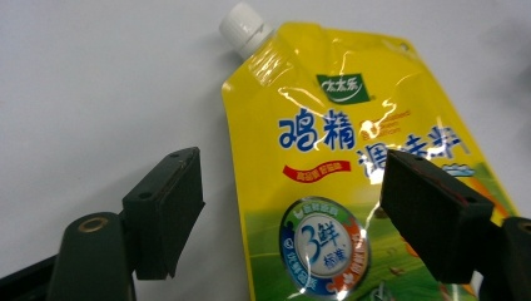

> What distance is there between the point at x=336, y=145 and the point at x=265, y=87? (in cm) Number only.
4.7
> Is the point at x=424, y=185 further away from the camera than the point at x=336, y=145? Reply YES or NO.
NO.
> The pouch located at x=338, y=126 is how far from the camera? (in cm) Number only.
14.2
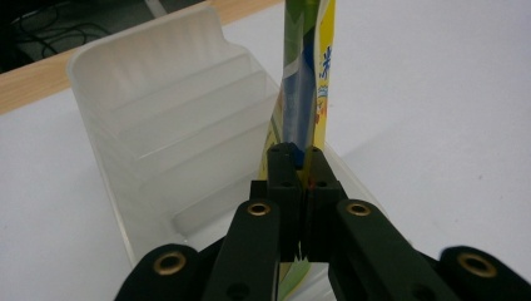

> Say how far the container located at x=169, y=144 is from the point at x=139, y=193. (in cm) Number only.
3.9
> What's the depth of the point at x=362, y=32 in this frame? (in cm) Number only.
35.3
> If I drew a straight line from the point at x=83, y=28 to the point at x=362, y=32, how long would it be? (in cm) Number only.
157.1
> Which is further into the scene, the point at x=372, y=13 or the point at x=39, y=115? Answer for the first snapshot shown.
point at x=372, y=13
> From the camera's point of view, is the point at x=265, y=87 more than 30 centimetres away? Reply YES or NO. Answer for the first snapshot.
NO.
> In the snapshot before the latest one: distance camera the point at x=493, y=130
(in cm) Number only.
18.5
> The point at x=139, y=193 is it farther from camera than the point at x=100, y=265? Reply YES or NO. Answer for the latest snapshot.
NO.
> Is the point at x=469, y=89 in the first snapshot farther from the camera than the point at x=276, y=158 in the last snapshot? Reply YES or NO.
YES.
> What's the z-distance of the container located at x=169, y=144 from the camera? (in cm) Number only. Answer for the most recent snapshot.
19.7
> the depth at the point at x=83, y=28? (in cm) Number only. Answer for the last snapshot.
139.6
